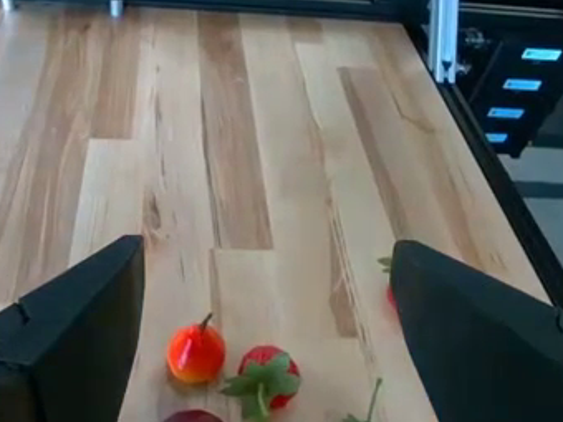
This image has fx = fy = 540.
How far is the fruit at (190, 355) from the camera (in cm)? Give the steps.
Physical size ≈ 3.2 cm
Endpoints: (169, 366), (223, 341)
Apparent size = √((223 − 169)² + (366 − 341)²) = 60 px
Depth = focal length × physical size ÷ apparent size = 540 × 3.2 ÷ 60 = 28.8 cm
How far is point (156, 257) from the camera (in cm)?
35.9
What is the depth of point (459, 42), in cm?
64.5
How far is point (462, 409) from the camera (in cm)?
8.1
